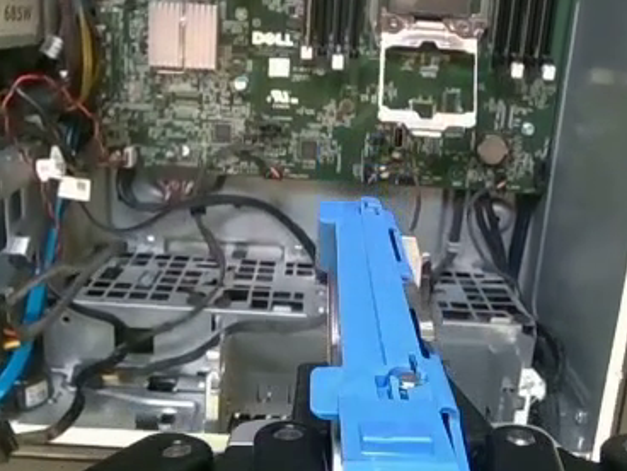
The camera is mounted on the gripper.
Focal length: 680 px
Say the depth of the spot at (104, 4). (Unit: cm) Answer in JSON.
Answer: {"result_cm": 43.3}
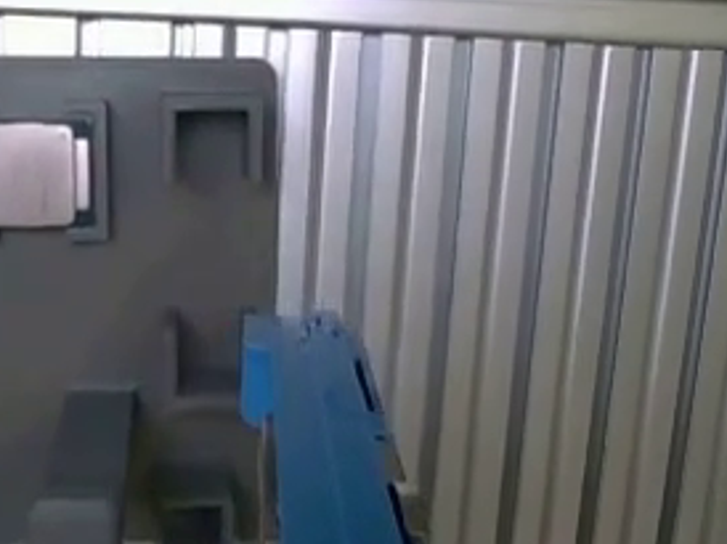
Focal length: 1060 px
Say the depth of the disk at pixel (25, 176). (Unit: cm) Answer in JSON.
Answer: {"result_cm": 41.4}
